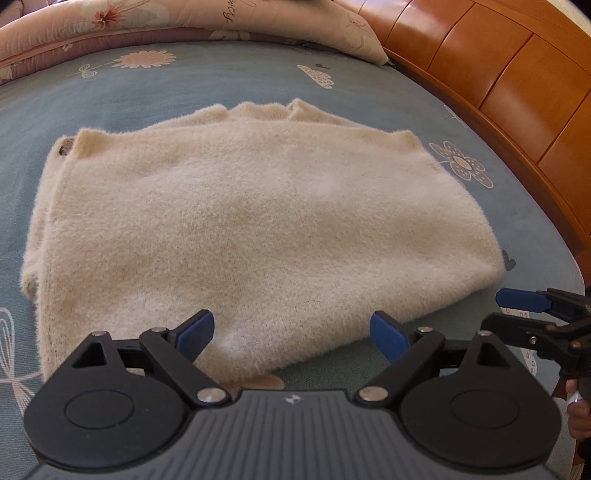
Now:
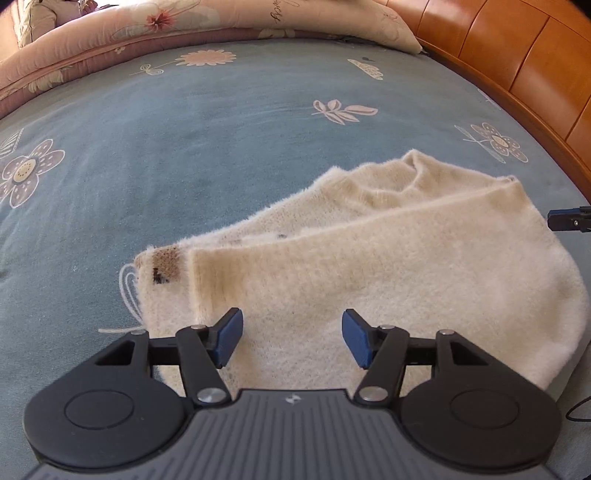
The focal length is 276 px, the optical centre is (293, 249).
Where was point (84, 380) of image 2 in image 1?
on the gripper
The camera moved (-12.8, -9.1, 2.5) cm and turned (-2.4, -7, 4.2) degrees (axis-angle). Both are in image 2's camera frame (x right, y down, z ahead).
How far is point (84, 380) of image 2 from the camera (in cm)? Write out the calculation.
Match in image 1: it moves with the camera, so can't triangulate
Depth by eye ≈ 5.4 cm
